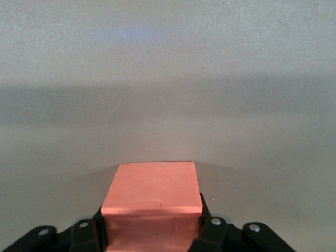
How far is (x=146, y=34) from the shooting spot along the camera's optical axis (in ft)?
0.46

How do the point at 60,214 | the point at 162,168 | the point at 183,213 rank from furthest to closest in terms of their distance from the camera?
1. the point at 60,214
2. the point at 162,168
3. the point at 183,213

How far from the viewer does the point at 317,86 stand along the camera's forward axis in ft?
0.52

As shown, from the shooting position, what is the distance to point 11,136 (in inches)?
6.22

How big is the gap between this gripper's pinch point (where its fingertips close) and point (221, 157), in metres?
0.07

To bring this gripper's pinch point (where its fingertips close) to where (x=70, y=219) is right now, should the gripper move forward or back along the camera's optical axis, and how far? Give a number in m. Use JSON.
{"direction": "forward", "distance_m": 0.019}

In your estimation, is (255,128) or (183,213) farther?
(255,128)

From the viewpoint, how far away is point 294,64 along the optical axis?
0.501 feet

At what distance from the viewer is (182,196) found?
0.409ft

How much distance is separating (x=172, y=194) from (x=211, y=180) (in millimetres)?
63

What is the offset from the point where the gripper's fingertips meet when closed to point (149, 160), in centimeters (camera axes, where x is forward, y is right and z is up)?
(0.6, -0.6, 3.2)

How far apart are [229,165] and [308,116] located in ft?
0.25

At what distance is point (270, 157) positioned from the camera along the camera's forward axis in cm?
17.5

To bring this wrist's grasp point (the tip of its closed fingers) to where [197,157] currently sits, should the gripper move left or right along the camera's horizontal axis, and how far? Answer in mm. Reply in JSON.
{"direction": "right", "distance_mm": 35}

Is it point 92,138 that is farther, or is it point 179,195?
point 92,138

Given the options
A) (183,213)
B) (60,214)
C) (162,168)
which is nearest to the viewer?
(183,213)

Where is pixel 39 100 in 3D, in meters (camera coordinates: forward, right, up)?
(0.151, -0.097, 0.020)

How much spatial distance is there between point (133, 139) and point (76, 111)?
0.158 feet

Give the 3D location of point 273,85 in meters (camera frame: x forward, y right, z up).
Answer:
(0.156, 0.081, 0.033)

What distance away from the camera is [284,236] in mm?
201

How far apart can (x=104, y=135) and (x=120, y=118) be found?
19 millimetres

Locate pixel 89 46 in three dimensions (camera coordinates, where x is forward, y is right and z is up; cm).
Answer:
(14.2, -5.6, 5.6)

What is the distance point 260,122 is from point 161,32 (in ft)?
0.34

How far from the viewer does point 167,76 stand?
0.494 feet

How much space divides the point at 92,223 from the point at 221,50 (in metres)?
0.14

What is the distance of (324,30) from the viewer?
0.480 ft

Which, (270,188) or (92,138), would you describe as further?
(270,188)
